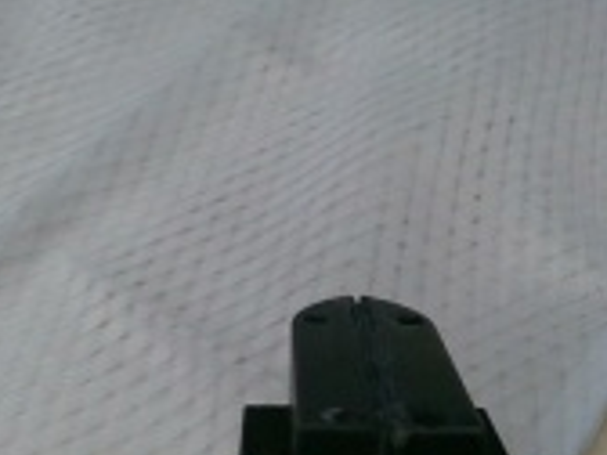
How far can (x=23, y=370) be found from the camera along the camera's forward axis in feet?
0.568

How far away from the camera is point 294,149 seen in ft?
0.715

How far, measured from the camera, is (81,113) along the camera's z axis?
225 mm

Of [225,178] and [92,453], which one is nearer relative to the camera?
[92,453]

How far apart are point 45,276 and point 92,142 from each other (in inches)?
1.81

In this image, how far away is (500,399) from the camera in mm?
173

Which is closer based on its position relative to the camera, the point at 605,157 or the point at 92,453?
the point at 92,453

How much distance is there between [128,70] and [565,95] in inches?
5.05

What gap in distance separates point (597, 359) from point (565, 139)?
0.230 ft

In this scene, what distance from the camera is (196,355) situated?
6.95 inches

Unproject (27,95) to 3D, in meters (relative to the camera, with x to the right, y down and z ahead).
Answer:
(-0.080, -0.038, 0.230)

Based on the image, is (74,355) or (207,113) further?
(207,113)

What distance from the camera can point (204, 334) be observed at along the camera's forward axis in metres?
0.180

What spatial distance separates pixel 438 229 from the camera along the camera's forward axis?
0.202 meters

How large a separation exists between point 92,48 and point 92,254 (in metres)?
0.079

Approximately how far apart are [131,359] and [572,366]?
10.0 centimetres

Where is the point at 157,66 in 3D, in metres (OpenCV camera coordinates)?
(-0.044, -0.047, 0.239)

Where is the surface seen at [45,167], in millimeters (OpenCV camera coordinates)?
(-70, -16, 212)

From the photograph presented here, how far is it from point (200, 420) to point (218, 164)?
0.075 meters

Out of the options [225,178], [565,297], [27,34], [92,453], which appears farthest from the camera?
[27,34]

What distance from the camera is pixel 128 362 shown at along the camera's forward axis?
0.175 metres

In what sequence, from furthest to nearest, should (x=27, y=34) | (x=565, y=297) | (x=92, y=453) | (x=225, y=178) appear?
(x=27, y=34), (x=225, y=178), (x=565, y=297), (x=92, y=453)

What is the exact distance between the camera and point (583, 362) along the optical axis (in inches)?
7.06
